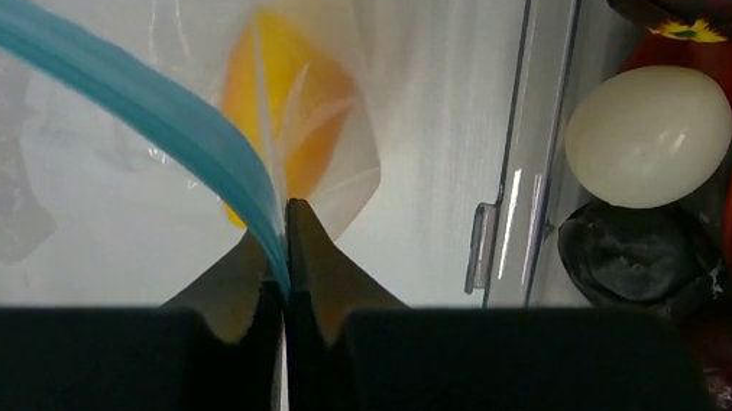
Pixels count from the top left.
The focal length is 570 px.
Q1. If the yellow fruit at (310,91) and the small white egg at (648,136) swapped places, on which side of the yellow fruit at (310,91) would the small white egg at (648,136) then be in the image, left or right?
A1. left

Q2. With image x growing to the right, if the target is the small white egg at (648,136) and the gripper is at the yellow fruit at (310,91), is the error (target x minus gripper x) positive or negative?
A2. positive

